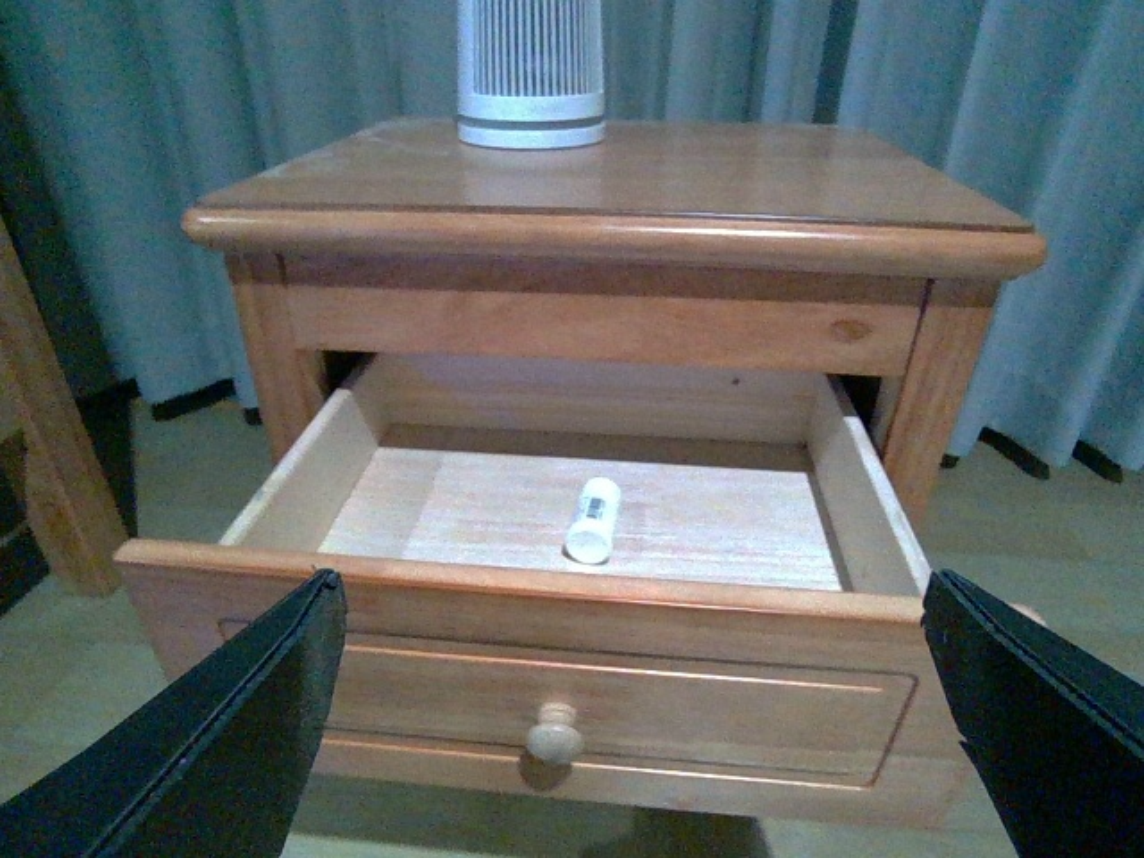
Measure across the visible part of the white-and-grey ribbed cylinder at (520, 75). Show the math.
Real size ≈ 12.3 cm
Edges: (458, 75), (603, 75)
Size in the image = 603 − 458 = 145 px
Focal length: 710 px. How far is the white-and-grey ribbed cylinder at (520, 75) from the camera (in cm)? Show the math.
Distance = focal length × real size / size in the image = 710 × 12.3 / 145 = 60.2 cm
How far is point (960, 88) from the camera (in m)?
0.838
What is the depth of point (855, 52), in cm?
82.8
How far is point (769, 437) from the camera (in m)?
0.561
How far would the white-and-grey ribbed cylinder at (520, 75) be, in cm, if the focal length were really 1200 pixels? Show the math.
Distance = focal length × real size / size in the image = 1200 × 12.3 / 145 = 101.8 cm
